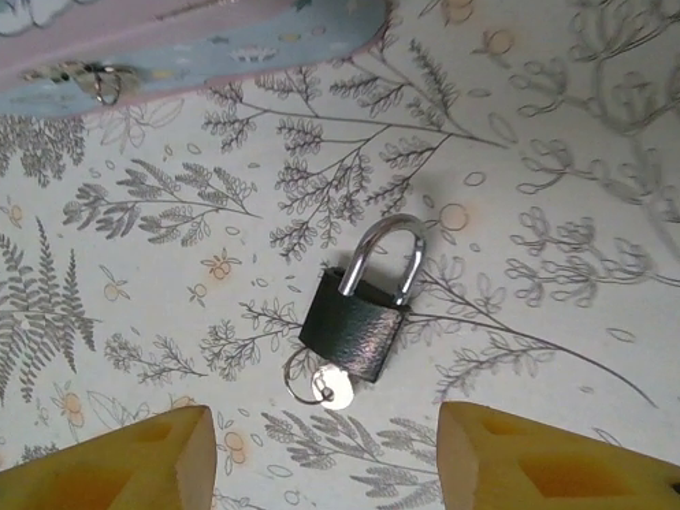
Of the pair the floral counter @ (591,175) and the spot at pixel (402,357), the one farther out is the spot at pixel (402,357).
Of the two, the spot at pixel (122,252) and the spot at pixel (10,502), the one nearest the camera is the spot at pixel (10,502).
Seen from the camera, the spot at pixel (669,229) lies at a depth of 15 cm.
